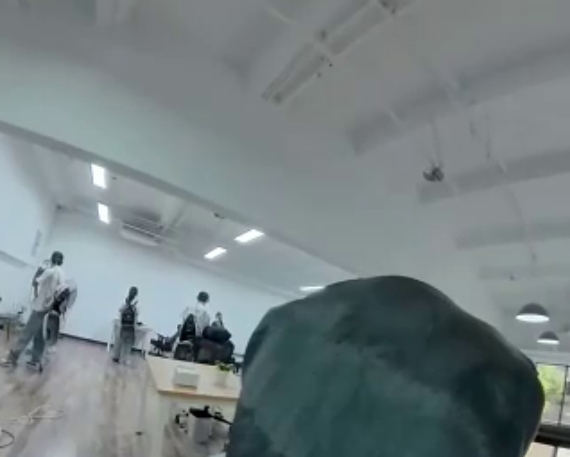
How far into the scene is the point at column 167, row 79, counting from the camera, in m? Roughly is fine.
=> about 2.3 m
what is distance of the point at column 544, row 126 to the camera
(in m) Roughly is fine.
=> about 2.1 m
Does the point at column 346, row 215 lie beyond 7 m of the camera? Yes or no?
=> no
